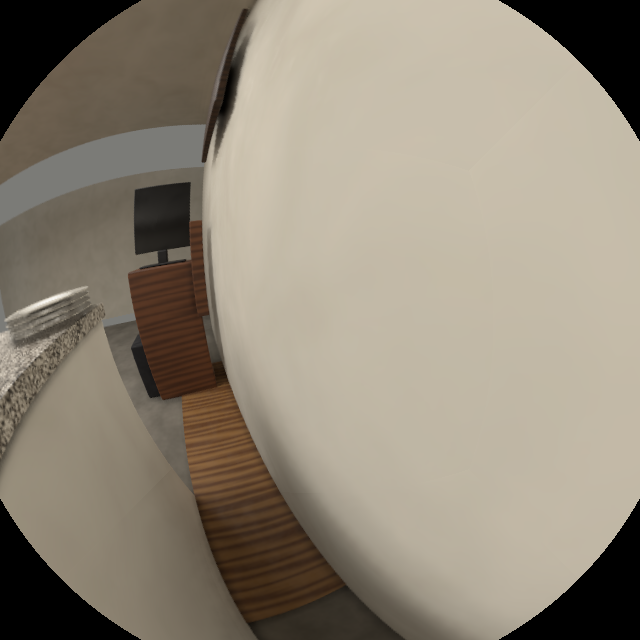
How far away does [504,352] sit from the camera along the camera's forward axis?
0.071 meters

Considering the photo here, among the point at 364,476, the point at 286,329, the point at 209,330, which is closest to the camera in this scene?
the point at 364,476

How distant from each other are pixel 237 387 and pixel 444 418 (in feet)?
3.639

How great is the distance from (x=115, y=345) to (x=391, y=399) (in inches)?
129.85

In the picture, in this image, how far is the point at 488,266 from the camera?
0.236 ft

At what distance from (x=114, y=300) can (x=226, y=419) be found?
3927mm

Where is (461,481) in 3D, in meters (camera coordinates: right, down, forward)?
(0.085, 0.097, 0.088)

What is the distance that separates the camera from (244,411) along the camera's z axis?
1.043 meters

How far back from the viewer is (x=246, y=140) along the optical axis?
33.2 cm

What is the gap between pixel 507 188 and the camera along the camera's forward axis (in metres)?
0.054

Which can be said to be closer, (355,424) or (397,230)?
(397,230)

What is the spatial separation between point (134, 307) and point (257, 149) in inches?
51.85

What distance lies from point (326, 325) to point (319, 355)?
0.037 meters

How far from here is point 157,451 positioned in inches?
20.70

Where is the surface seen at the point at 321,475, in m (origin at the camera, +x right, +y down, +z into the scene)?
(0.002, 0.237, 0.279)

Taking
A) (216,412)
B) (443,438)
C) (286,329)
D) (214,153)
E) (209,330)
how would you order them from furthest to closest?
(209,330) > (216,412) > (214,153) > (286,329) > (443,438)

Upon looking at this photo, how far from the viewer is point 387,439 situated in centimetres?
14.5

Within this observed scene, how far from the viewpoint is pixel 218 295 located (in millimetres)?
1050

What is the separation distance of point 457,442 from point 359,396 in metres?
0.087

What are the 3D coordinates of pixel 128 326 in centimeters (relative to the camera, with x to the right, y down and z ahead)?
(-306.9, 10.4, 260.3)

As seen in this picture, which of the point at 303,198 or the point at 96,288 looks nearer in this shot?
the point at 303,198

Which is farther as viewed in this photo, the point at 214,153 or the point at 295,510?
the point at 214,153

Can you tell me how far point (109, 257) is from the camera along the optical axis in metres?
2.668
